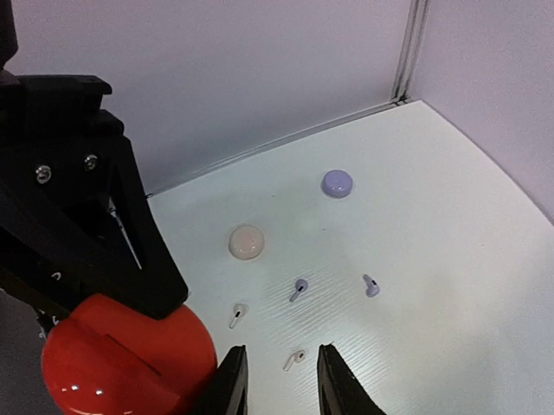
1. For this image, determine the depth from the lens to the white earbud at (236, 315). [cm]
35.0 centimetres
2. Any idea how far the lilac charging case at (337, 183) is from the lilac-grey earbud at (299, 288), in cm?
18.1 centimetres
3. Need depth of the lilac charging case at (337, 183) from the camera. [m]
0.464 metres
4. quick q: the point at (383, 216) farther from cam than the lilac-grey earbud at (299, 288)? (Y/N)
Y
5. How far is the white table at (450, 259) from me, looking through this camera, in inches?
15.3 inches
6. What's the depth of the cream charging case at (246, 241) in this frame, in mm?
409 millimetres
